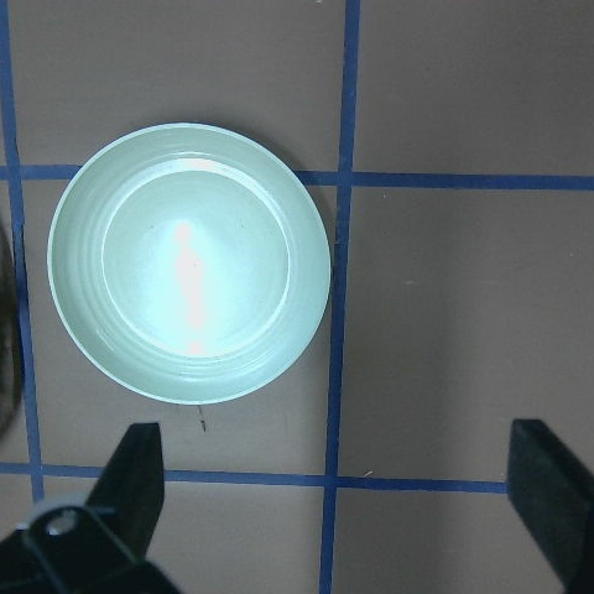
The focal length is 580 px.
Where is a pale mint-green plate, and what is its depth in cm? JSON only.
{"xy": [188, 254], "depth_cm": 41.9}
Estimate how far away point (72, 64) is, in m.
0.400
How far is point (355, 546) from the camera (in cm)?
47.4
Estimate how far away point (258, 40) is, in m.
0.392
